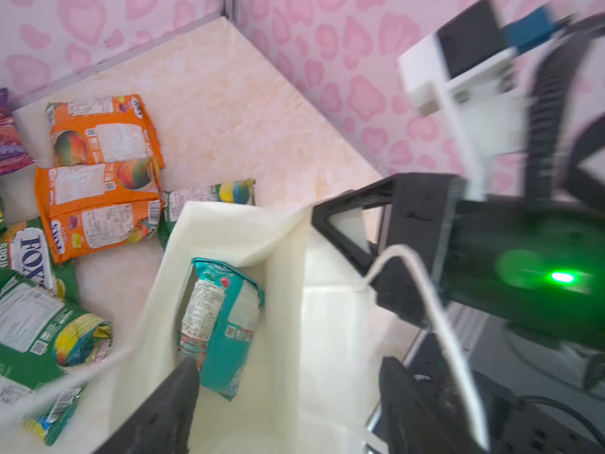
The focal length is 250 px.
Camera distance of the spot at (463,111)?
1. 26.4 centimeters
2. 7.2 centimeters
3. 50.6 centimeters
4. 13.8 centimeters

4

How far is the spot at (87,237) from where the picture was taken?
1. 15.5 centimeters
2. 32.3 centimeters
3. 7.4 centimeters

2

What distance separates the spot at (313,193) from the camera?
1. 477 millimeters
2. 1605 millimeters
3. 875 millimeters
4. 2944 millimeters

1

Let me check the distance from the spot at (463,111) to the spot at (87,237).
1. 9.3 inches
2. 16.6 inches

2

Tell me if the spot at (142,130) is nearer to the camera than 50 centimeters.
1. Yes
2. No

1

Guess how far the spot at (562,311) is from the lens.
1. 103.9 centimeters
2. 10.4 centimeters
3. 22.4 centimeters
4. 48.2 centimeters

2

